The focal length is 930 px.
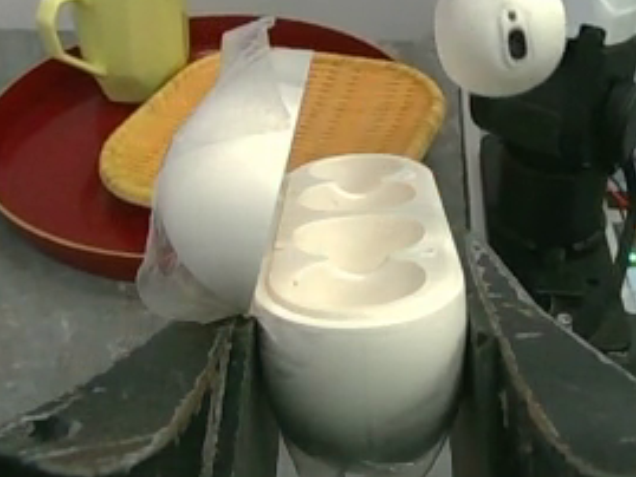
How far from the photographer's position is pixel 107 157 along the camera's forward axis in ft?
1.927

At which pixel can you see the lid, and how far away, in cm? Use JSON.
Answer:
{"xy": [221, 201], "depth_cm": 10.3}

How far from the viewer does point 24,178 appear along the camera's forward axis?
61.4 cm

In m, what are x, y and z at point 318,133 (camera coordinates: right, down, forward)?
(0.001, -0.070, 0.610)

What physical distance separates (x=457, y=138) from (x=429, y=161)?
3.7 centimetres

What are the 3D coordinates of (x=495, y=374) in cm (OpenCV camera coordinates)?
(1.8, 1.4, 9.5)

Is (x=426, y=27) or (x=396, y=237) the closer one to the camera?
(x=396, y=237)

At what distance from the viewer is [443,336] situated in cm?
10.1

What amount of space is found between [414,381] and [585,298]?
431 millimetres

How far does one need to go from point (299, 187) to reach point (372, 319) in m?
0.033

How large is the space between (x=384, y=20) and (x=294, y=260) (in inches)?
28.37

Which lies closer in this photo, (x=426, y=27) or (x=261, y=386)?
(x=261, y=386)

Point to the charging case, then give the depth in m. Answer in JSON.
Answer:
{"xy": [358, 289], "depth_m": 0.105}

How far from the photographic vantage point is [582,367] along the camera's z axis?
0.292ft

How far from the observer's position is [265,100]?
4.71 inches

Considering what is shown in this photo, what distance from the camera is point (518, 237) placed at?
52.4 cm

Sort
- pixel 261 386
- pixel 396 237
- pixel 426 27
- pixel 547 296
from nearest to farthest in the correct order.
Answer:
pixel 261 386 → pixel 396 237 → pixel 547 296 → pixel 426 27

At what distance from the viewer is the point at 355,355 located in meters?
0.101

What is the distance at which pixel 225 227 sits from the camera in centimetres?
10.2
